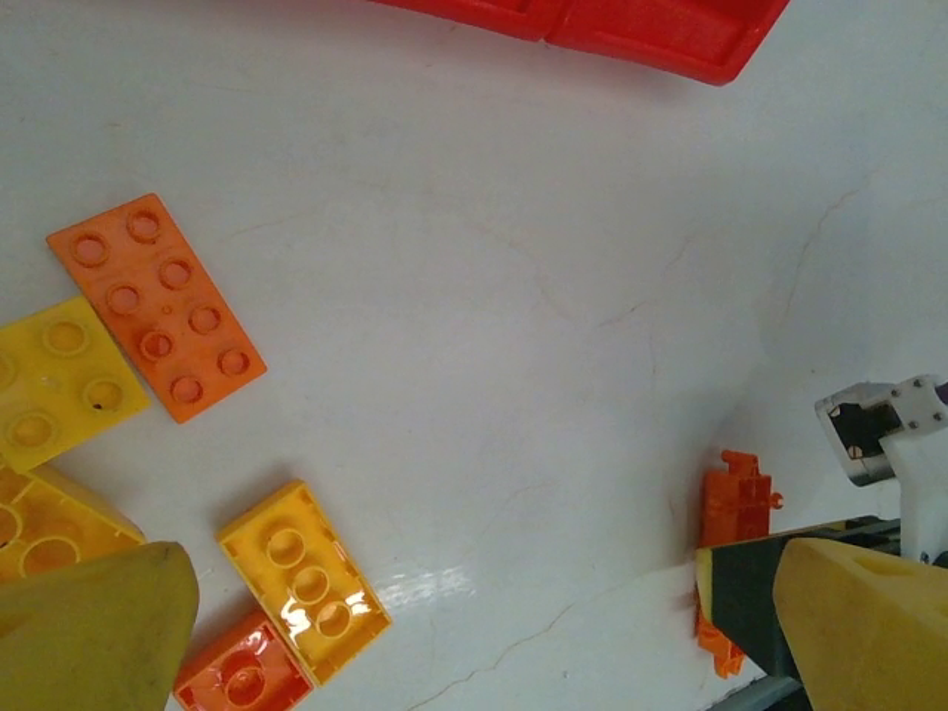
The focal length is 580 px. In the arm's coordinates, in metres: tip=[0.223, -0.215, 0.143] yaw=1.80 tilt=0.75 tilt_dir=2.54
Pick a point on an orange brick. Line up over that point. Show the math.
Orange brick: at (129, 258)
Spot straight below the gripper: (273, 469)
Gap right in the picture ≈ -0.043 m
Gap up in the picture ≈ 0.067 m
Picture right, in the arm's axes = (cos(yaw), sin(yaw)) = (cos(1.80), sin(1.80)) = (-0.227, 0.974)
Picture up, in the arm's axes = (-sin(yaw), cos(yaw)) = (-0.974, -0.227)
Move = gap right × picture right + gap up × picture up = -0.043 × (-0.227, 0.974) + 0.067 × (-0.974, -0.227) = (-0.055, -0.057) m
Target = tip + move = (0.223, -0.215) + (-0.055, -0.057) = (0.168, -0.272) m
Length of the move = √((-0.055)² + (-0.057)²) = 0.079 m
Lined up before moving (within 0.02 m)? 0.079 ≥ 0.02, so no
